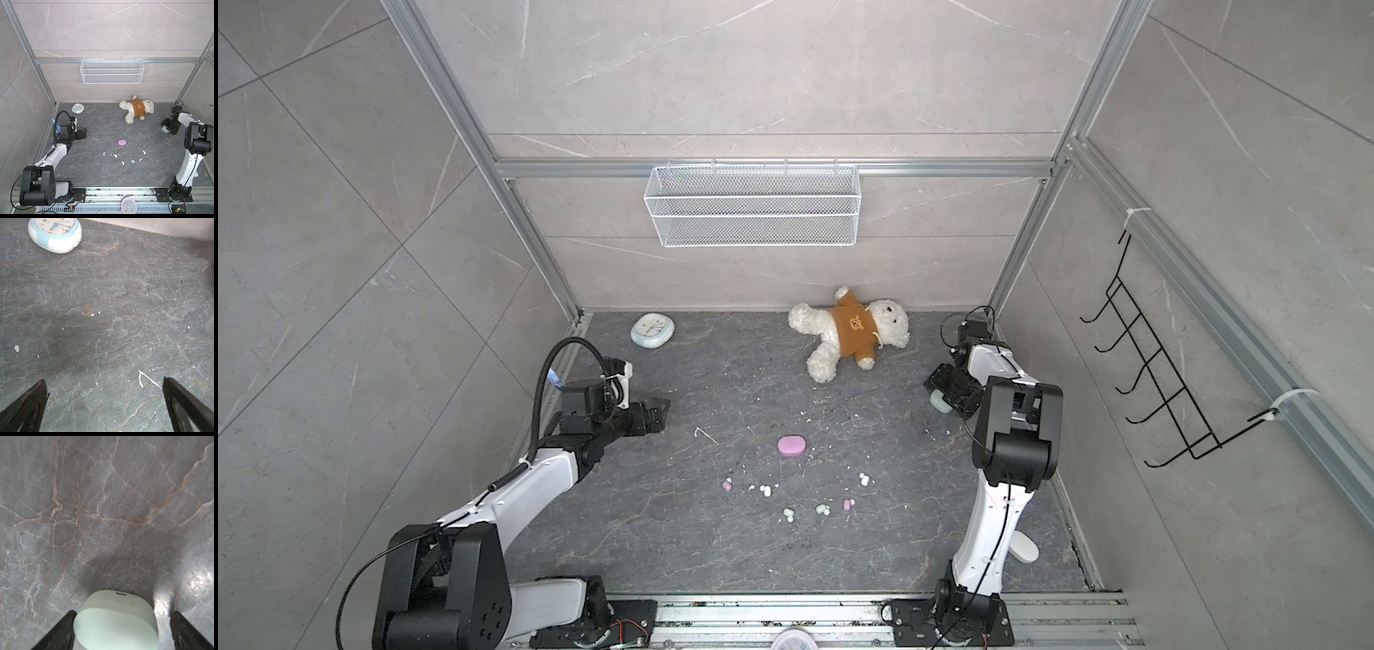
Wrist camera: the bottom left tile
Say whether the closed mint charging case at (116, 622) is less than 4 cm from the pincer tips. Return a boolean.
true
